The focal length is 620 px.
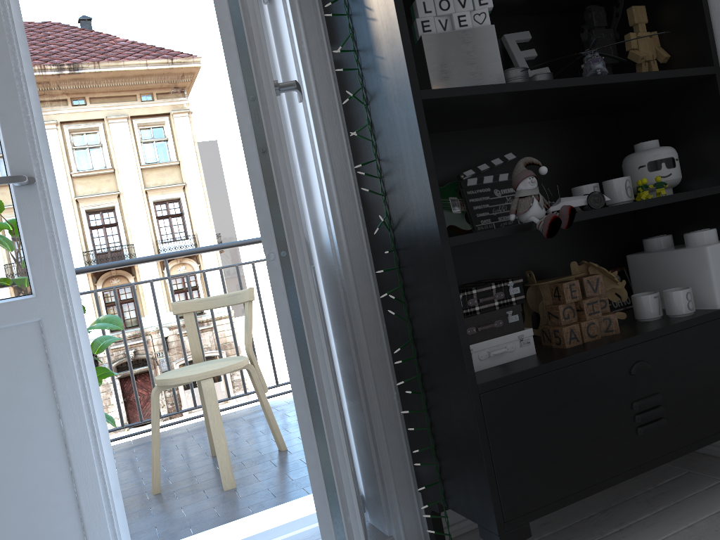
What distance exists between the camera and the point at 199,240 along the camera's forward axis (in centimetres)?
2345

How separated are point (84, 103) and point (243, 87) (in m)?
24.0

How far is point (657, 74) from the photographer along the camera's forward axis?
1510 millimetres

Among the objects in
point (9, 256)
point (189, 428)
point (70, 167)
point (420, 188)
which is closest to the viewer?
point (420, 188)

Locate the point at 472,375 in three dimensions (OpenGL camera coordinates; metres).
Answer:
(0.23, -0.20, -1.26)

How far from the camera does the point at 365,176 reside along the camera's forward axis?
1.51 meters

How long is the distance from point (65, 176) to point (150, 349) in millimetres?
6746

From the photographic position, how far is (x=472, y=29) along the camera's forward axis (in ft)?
4.45

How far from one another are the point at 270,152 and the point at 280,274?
0.70ft

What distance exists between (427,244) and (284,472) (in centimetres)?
141

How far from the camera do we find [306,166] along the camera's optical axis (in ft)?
5.32

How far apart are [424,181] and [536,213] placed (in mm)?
269

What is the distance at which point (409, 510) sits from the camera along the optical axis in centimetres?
158

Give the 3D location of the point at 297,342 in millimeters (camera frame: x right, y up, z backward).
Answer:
(-109, -117, -1088)

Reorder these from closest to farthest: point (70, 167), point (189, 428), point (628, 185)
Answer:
point (628, 185), point (189, 428), point (70, 167)

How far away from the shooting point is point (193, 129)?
2363 cm

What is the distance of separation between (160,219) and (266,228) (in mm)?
23240

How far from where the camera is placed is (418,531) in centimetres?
159

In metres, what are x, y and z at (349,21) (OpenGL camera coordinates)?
(-0.02, 0.58, -1.43)

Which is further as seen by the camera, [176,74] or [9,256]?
[176,74]

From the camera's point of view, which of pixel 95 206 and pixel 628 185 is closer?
pixel 628 185

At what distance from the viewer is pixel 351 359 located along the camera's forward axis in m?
1.59
